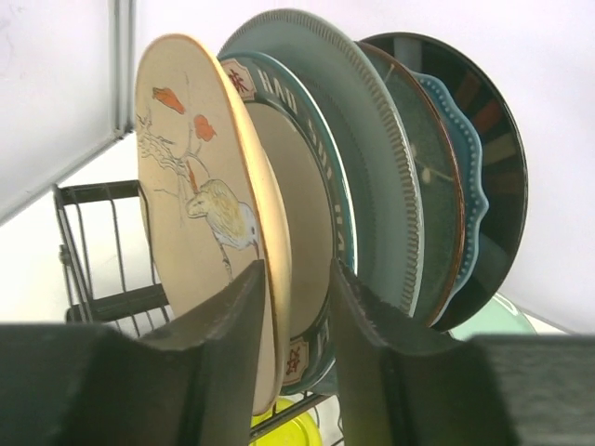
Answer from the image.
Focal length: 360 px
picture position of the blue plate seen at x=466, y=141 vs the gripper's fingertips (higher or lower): higher
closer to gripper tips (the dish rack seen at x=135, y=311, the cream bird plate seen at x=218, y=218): the cream bird plate
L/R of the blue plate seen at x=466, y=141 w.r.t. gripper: right
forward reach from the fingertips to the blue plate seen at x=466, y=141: 9 cm
